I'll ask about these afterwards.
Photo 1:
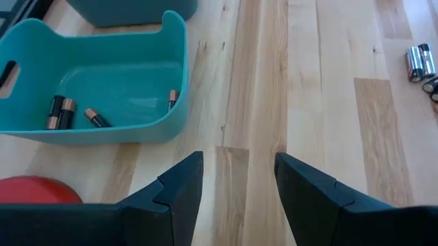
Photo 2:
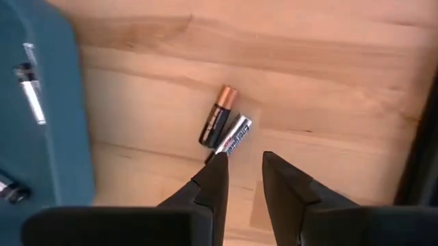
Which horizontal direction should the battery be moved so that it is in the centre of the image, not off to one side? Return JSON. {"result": "right"}
